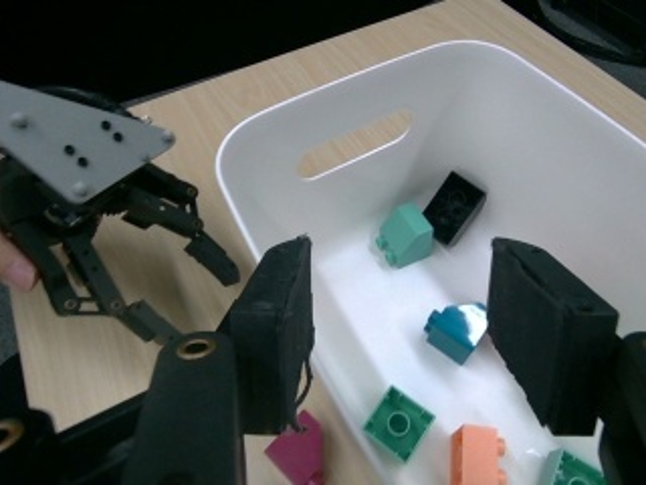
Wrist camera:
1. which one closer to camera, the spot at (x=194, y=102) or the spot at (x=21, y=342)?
the spot at (x=21, y=342)
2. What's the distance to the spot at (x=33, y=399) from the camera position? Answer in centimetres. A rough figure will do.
31 cm
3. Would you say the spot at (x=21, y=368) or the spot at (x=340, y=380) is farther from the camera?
the spot at (x=21, y=368)
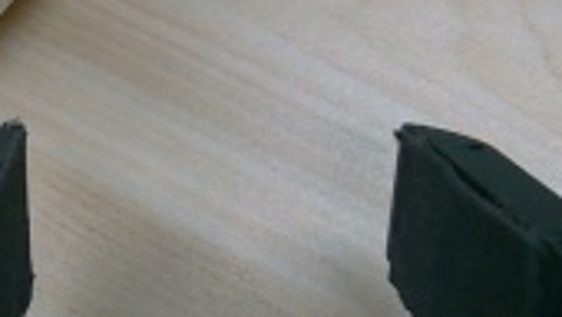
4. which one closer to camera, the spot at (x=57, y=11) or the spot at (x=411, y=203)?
the spot at (x=411, y=203)
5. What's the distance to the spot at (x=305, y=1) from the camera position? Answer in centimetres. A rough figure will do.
14 cm
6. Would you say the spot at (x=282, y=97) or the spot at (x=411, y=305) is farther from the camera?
the spot at (x=282, y=97)
